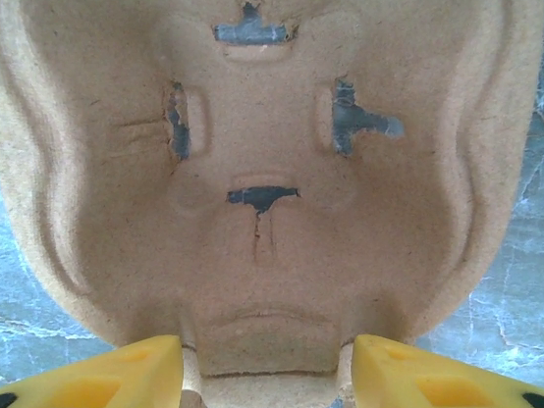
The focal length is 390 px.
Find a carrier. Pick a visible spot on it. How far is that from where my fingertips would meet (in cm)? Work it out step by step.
Where the fingertips would meet: pixel (267, 351), depth ~ 9.3 cm
Carrier: pixel (262, 171), depth ~ 11.6 cm
Forward = object depth - fingertip depth = 11.6 - 9.3 = 2.3 cm
Right of the fingertips ~ -0.1 cm
Down from the fingertips ~ -4.6 cm
Distance = sqrt(forward**2 + right**2 + down**2) = sqrt(2.3**2 + (-0.1)**2 + (-4.6)**2) = 5.1 cm
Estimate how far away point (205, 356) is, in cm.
9.1
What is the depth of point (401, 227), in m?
0.101
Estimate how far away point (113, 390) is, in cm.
6.9
